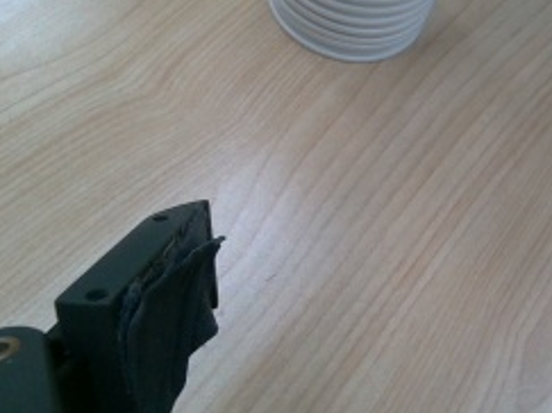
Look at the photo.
Quick one: depth of pixel (107, 191)?
Answer: approximately 183 millimetres
How far away does pixel (48, 107) sit from the point where this was shot?
Answer: approximately 195 millimetres
Which object has the greater depth, pixel (169, 339) or pixel (289, 110)?
Answer: pixel (289, 110)
How far is it from pixel (71, 60) over to pixel (164, 69)?
Answer: approximately 34 millimetres
Pixel (71, 60) vs pixel (355, 332): how much deeper into the scene is the first?
Answer: approximately 40 millimetres
Estimate the distance between the camera and pixel (164, 69).
Answer: approximately 204 millimetres
In three-dimensional space, how far apart are pixel (169, 339) and pixel (107, 191)?
Answer: approximately 112 millimetres
